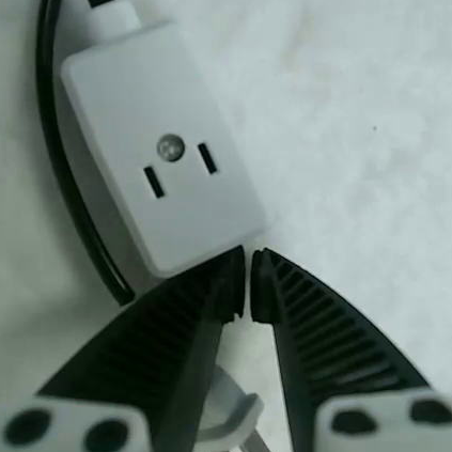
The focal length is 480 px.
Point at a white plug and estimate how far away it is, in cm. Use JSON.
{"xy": [154, 129], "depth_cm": 10.7}
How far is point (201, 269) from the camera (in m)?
0.116
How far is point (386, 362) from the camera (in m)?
0.090
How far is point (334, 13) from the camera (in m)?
0.130
